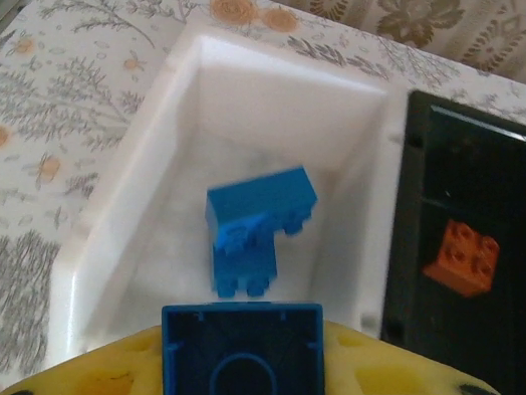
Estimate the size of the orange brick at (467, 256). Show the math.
Physical span ≈ 3.6 cm
Opposite edges: (451, 288), (480, 234)
Span in the image = √((480 - 451)² + (288 - 234)²) = 61 px
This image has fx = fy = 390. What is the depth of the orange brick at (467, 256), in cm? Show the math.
Depth = focal length × physical span / span in the image = 390 × 3.6 / 61 = 23.0 cm
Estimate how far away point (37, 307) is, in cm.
20.8
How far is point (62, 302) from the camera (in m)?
0.147
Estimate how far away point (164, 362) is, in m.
0.071
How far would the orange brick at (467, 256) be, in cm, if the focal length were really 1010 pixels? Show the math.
Depth = focal length × physical span / span in the image = 1010 × 3.6 / 61 = 59.6 cm
